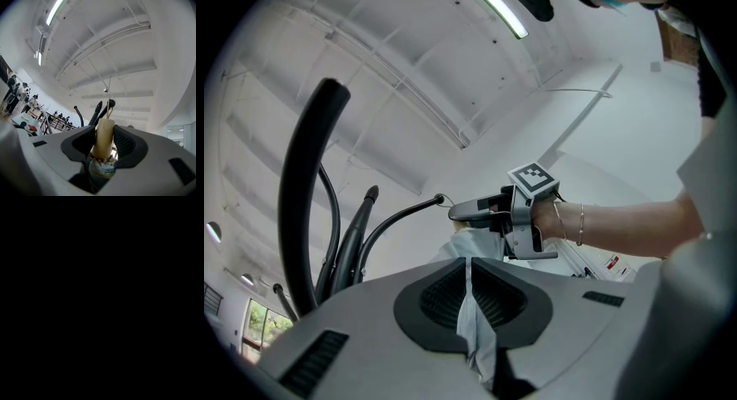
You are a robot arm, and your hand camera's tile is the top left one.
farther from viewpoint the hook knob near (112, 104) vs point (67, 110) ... Point (67, 110)
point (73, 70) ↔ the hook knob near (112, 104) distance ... 11.2 feet
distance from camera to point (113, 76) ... 7.2 feet
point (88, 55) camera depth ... 5.8 feet
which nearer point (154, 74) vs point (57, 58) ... Point (154, 74)
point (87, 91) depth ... 14.0 feet
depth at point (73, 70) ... 9.4 feet
